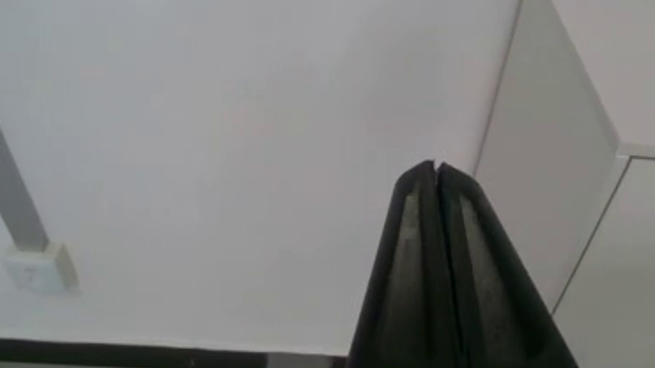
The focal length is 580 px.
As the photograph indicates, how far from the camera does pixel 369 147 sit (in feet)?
2.385

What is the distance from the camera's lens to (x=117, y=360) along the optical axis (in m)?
1.045

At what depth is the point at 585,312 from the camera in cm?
44.0

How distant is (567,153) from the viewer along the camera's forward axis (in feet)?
1.380

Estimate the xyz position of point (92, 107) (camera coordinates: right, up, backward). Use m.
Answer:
(-0.280, 0.092, -0.714)

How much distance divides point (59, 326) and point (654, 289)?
0.931m

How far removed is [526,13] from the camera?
0.557 m

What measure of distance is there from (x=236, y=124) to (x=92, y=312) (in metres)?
0.471

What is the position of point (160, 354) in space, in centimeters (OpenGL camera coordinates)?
(-29.7, -30.4, -103.0)

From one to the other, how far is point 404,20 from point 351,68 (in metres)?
0.082

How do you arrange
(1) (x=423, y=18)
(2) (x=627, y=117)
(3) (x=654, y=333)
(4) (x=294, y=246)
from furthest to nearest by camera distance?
1. (4) (x=294, y=246)
2. (1) (x=423, y=18)
3. (3) (x=654, y=333)
4. (2) (x=627, y=117)

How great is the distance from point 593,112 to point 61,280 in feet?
2.592

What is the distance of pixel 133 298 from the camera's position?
0.944m

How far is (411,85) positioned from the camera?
66.6 cm

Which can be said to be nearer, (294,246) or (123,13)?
(123,13)

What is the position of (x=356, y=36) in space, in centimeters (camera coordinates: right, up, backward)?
(3.2, 16.3, -63.6)

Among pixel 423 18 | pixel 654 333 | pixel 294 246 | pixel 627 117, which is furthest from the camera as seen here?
pixel 294 246

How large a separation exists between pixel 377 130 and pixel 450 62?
0.404 feet

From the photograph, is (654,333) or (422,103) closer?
(654,333)

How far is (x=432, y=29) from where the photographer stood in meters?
0.622

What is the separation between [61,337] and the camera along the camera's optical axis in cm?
102.3

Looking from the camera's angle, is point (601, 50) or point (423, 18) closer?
point (601, 50)

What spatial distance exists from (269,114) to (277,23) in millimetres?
116
